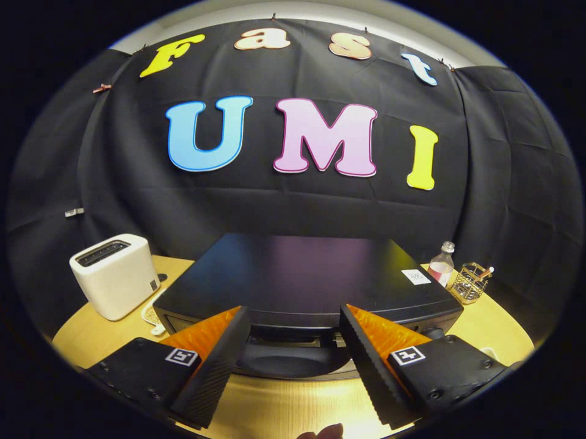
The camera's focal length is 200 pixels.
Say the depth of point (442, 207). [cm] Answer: 72.6
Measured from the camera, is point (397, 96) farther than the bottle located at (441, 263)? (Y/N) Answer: Y
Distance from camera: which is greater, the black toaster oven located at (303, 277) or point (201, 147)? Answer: point (201, 147)
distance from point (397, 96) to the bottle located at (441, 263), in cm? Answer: 73.8
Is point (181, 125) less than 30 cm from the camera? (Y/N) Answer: N
